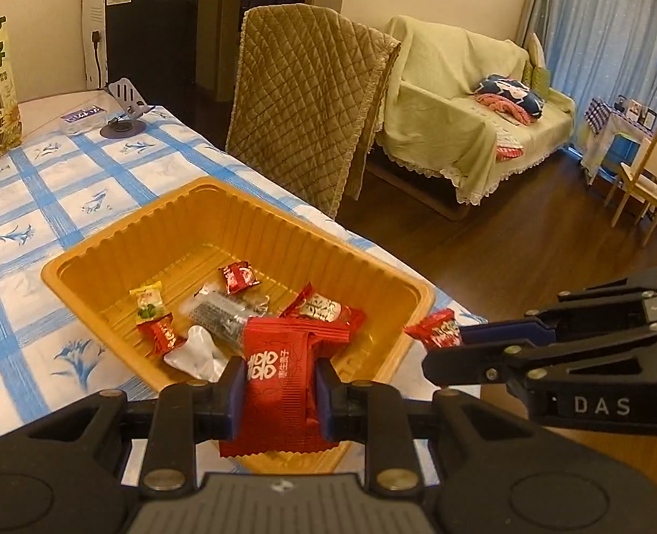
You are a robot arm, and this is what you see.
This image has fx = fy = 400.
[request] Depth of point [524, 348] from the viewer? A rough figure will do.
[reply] 15 cm.
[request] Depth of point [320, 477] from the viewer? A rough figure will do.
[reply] 6 cm.
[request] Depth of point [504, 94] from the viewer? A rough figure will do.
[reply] 238 cm.
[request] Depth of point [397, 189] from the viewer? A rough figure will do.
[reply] 214 cm.
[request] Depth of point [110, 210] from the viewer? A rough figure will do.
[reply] 44 cm.
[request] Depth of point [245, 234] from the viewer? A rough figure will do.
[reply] 40 cm.
